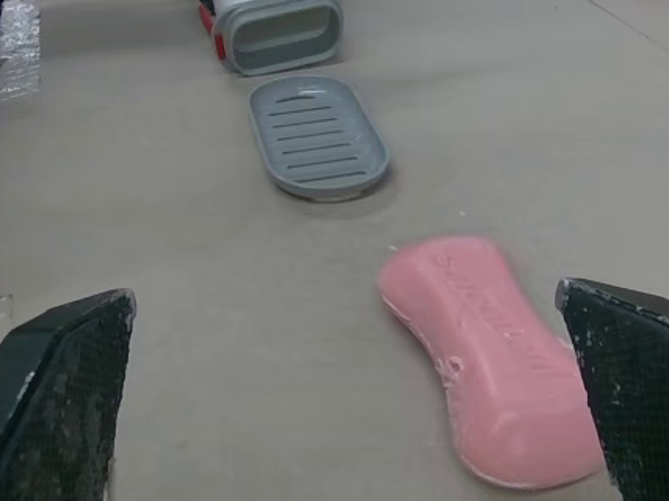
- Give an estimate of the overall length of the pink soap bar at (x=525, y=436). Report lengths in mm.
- 86 millimeters
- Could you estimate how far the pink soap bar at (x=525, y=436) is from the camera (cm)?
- 16.2 centimeters
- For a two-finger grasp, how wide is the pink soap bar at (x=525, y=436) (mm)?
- 35 millimeters
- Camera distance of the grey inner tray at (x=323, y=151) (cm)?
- 28.4 centimeters
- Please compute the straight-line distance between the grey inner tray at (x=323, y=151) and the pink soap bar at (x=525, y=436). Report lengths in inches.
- 6.4 inches
